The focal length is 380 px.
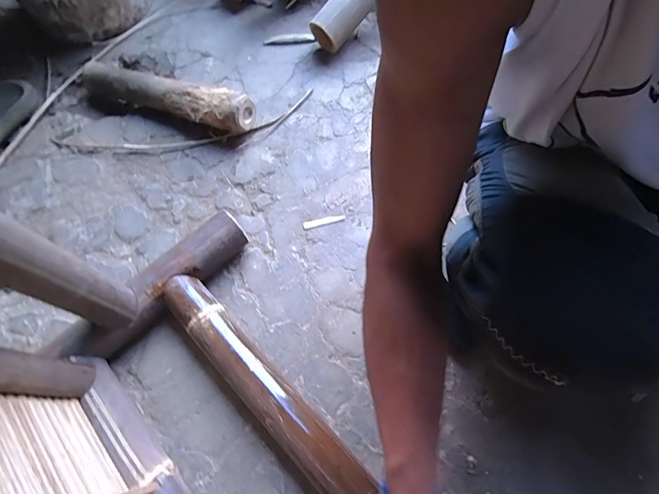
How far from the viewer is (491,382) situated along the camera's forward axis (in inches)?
21.60

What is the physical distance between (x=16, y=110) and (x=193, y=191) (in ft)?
1.308

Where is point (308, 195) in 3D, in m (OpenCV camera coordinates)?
(-0.038, -0.091, 0.683)

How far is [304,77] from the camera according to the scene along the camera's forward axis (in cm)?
79.7

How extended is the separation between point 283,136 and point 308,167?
0.090 m

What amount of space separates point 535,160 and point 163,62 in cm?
81.3

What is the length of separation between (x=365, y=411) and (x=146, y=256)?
0.442 meters

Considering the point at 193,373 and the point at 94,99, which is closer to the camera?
the point at 193,373

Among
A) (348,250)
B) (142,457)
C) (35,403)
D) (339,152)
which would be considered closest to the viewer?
(35,403)

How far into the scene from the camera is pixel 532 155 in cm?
31.6

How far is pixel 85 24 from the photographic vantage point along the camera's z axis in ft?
2.591

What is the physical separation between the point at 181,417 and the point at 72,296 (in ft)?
0.759

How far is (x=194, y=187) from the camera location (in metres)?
0.711

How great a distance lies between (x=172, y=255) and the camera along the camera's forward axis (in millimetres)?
574

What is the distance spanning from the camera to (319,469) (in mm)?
465

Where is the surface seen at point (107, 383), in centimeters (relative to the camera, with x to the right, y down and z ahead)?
(-30.9, 19.0, 53.0)

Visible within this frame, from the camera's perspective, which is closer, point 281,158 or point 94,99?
point 281,158

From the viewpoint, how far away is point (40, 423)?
0.423 m

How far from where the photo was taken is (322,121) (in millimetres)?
752

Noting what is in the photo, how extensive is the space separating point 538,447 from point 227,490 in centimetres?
42.0

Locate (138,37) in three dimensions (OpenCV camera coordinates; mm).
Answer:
(-421, -462, 841)

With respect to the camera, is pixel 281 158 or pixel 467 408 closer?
pixel 467 408

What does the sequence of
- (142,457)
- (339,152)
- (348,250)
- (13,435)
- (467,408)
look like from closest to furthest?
(13,435), (142,457), (467,408), (348,250), (339,152)
